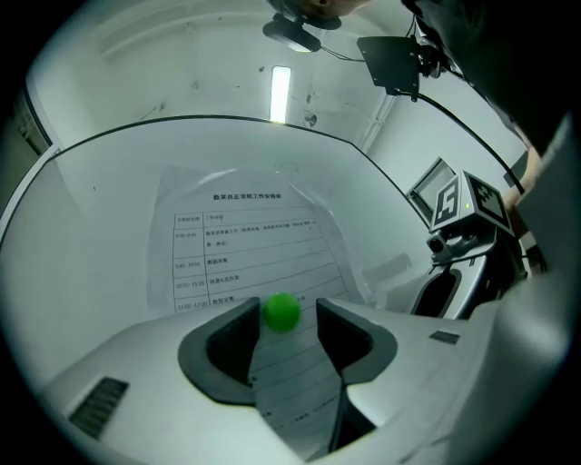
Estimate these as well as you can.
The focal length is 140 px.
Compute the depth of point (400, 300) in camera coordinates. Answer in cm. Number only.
14.7

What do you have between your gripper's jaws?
A small round green object.

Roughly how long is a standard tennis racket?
A standard adult tennis racket is about 69 centimetres (27 inches) long.

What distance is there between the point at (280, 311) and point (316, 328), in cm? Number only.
3.8

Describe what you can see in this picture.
A fisheye view shows a dark-tipped gripper with a small round green object between its jaws, in front of a white surface with a printed paper schedule in Chinese on it, with a lit ceiling light above and another device with a black-and-white marker on the right.

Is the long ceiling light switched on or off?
The long ceiling light is switched on.

